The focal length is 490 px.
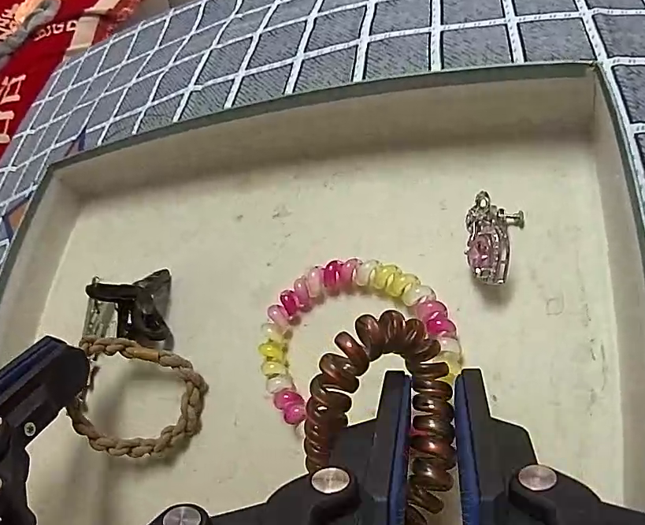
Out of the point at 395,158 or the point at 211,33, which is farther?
the point at 211,33

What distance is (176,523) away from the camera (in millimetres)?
66

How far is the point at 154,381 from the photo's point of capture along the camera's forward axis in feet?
0.608

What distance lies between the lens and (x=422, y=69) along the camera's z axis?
21.5 cm

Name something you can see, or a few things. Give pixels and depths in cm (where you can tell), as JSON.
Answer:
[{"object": "braided brown cord bracelet", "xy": [155, 445]}, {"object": "pink-and-yellow bead bracelet", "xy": [355, 279]}, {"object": "brown spiral hair tie", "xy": [363, 358]}, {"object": "shallow cream-lined tray", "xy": [607, 169], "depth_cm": 13.7}, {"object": "silver-pink pendant", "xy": [489, 247], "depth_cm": 14.5}]

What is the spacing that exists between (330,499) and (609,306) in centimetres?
10.8

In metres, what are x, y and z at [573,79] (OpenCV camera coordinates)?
(0.083, -0.064, 0.141)

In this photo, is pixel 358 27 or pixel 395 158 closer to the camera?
pixel 395 158

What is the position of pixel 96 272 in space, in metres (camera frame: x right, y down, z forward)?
(-0.121, 0.005, 0.238)

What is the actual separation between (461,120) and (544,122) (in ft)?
0.103

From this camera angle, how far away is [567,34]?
193 millimetres

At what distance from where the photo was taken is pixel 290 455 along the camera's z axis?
0.490ft

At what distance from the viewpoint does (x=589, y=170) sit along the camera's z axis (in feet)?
0.504

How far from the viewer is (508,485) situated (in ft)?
0.230

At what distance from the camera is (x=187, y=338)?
7.45 inches

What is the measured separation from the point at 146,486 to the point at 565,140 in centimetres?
20.7

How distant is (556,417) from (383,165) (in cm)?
11.6

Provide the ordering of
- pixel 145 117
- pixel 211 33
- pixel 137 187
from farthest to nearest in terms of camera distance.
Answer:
pixel 211 33, pixel 145 117, pixel 137 187
